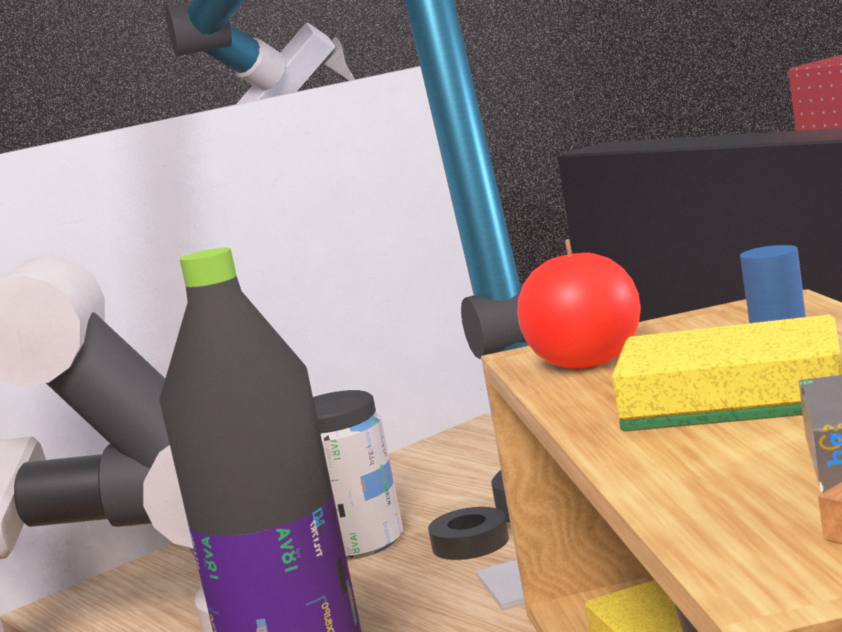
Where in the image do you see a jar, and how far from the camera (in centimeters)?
(358, 471), 108.9 centimeters

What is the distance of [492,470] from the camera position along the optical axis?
126.0cm

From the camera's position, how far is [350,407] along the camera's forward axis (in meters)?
1.088

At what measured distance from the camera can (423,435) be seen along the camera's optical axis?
4.574 ft

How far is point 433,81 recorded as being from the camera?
108.2cm

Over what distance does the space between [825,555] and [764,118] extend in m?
3.212

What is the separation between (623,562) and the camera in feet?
3.068

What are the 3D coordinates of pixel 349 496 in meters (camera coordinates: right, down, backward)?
(-0.059, 0.147, -1.090)

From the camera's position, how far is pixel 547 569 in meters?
0.928

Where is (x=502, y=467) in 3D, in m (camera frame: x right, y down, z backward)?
(0.056, 0.104, -0.913)

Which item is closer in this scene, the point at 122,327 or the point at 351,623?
the point at 351,623

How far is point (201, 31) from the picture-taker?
135.0 centimetres

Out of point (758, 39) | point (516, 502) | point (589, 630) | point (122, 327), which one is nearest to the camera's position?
point (589, 630)

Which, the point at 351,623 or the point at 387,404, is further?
the point at 387,404

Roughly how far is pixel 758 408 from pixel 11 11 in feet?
9.908

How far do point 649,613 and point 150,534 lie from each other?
1.819 feet

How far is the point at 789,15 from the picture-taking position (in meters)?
3.525

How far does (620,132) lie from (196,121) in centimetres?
246.1
